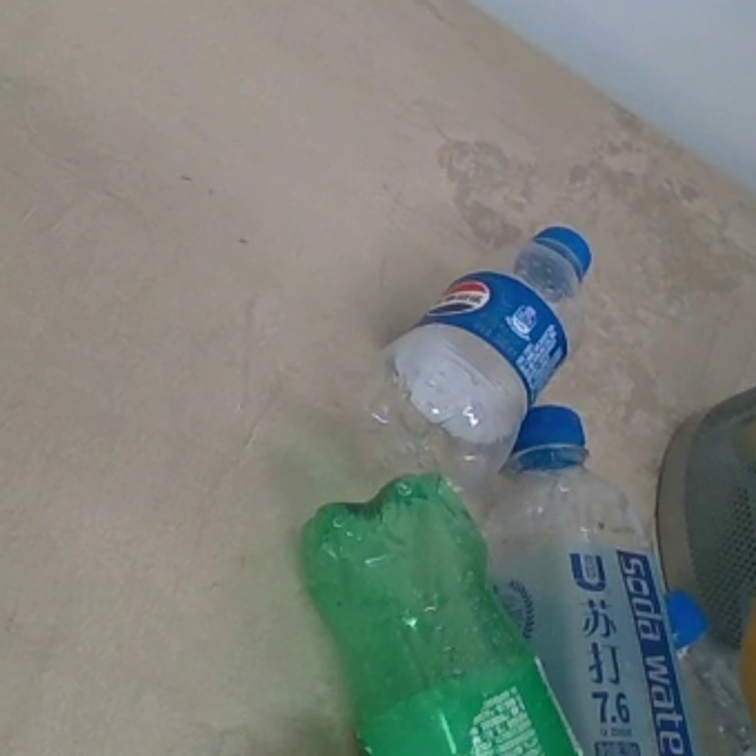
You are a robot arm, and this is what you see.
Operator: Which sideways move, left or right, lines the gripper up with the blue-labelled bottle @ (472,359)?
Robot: right
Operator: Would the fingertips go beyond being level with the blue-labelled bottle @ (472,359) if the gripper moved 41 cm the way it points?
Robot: yes
